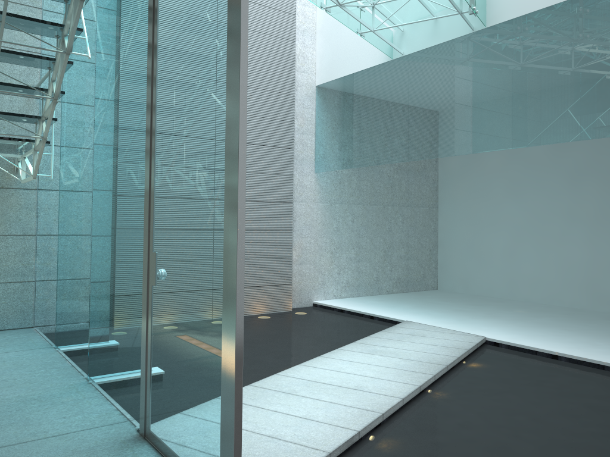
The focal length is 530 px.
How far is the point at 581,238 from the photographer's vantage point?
6.11 metres

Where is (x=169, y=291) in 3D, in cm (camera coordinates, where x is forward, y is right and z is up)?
(211, -54, -32)

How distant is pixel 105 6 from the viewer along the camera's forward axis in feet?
9.84

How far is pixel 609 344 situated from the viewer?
425 cm

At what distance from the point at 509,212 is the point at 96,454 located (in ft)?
19.6

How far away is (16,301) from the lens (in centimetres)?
455

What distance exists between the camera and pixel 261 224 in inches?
229

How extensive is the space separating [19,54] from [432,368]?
10.6ft

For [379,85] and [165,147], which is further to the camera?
[379,85]

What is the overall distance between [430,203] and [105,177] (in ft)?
18.5

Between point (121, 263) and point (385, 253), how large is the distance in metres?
4.97

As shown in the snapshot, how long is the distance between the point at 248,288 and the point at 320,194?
1560 mm

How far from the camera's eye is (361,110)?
582 centimetres

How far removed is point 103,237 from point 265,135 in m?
3.17

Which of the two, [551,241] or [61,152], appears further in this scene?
[551,241]

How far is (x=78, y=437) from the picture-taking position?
2.28 meters

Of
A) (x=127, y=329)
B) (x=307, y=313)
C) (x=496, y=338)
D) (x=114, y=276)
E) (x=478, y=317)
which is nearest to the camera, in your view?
(x=127, y=329)

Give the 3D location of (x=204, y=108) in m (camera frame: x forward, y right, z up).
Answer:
(1.89, -0.36, 0.36)

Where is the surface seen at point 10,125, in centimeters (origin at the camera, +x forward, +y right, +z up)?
(454, -253, 73)

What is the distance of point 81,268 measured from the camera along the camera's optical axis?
3.28 meters

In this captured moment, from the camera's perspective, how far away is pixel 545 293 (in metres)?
6.44

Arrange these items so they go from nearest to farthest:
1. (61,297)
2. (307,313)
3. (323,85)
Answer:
1. (61,297)
2. (307,313)
3. (323,85)

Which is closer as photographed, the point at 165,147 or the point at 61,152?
the point at 165,147
